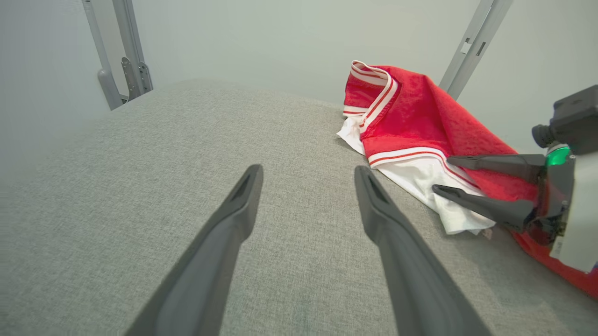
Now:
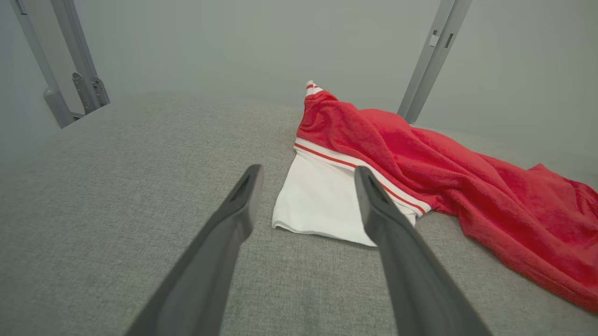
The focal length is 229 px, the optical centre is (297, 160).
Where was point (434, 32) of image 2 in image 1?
[467, 40]
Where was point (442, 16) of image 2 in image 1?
[476, 24]
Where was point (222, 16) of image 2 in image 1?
[263, 13]
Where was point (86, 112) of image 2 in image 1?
[130, 94]
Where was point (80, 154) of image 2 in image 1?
[147, 125]
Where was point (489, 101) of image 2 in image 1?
[517, 112]
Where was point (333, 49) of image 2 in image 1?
[365, 50]
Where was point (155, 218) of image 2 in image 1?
[213, 180]
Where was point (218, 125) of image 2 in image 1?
[260, 111]
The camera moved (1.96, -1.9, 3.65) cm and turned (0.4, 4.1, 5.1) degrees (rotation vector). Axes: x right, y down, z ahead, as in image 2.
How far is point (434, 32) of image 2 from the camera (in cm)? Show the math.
Match in image 1: (467, 40)
Lens distortion: small
Without the rotation = (467, 40) rotated by (-0.4, -4.1, -5.1) degrees = (432, 34)
Parallax in x = 432 - 434 = -2 px, too small to triangulate
Depth ≈ 57.1 cm
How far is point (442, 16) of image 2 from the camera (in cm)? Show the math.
Match in image 1: (476, 24)
Lens distortion: too large to triangulate
Depth ≈ 54.7 cm
